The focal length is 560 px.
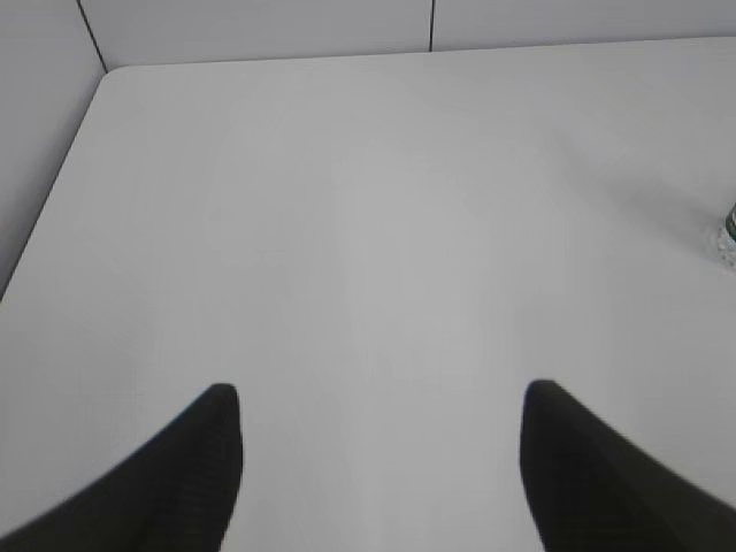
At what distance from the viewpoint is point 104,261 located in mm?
447

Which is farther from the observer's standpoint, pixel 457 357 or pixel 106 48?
pixel 106 48

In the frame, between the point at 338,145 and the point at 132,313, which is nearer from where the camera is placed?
the point at 132,313

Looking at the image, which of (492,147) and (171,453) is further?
(492,147)

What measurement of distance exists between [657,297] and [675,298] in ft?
0.040

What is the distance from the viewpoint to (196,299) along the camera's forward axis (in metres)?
0.419

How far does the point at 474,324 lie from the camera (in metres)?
0.395

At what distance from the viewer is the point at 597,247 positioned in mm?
439

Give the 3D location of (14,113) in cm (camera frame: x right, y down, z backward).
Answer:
(-29.6, -12.0, -47.7)

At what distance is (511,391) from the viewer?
0.360 meters

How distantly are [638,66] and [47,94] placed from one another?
23.41 inches

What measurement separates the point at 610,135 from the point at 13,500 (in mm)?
540

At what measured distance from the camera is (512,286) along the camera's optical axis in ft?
1.365

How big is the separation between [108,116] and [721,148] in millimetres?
591

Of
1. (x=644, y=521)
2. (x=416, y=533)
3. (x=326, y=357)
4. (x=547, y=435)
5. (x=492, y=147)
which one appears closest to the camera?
(x=644, y=521)

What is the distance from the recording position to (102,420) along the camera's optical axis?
356mm

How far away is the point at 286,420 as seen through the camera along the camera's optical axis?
1.153 feet

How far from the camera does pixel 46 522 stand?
0.224 feet

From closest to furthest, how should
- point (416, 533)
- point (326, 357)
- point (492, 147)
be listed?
point (416, 533) → point (326, 357) → point (492, 147)

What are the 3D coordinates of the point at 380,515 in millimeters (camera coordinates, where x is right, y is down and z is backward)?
(7, 142, -312)

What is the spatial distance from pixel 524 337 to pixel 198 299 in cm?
23.6

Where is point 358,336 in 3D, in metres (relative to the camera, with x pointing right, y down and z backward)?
(-0.007, 0.055, -0.392)

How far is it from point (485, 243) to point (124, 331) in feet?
0.904
